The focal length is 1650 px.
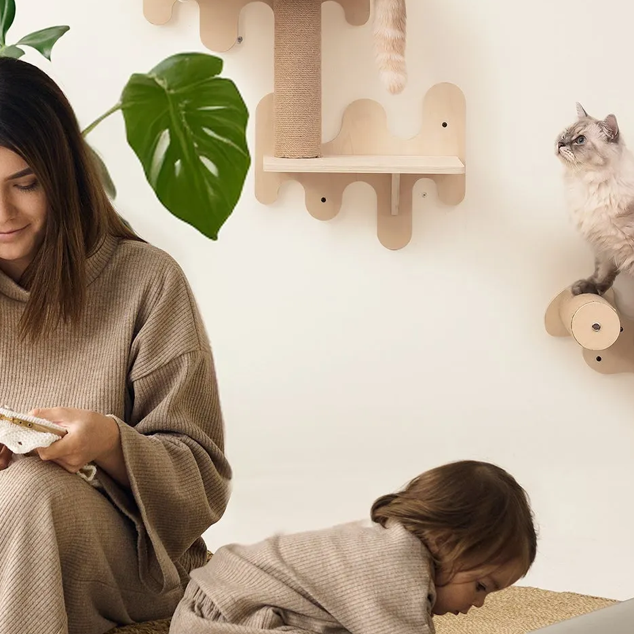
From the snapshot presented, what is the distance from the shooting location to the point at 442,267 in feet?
10.7

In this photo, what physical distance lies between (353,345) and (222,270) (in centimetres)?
30

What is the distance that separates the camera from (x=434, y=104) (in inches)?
126

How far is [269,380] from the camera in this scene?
131 inches

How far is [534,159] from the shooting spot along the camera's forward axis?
323cm

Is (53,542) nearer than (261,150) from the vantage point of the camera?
Yes

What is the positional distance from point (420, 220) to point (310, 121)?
30 centimetres

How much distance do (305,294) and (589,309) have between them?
0.56 m

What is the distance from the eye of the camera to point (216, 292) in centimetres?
330

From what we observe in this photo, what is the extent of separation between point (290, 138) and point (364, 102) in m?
0.17

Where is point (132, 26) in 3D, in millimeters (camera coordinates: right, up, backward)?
(-364, 572, -3201)

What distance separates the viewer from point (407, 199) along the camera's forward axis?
127 inches

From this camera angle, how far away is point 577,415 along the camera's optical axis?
130 inches

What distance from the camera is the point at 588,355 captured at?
3.24m

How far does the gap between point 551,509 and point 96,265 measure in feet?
4.68

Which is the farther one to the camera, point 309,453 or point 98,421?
point 309,453

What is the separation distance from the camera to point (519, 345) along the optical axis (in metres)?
3.28

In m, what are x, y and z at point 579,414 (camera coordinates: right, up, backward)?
(0.52, -0.19, -3.30)

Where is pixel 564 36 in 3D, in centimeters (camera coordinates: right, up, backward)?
(48, 54, -318)

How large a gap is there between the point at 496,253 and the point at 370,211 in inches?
10.2

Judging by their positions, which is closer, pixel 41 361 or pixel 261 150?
pixel 41 361
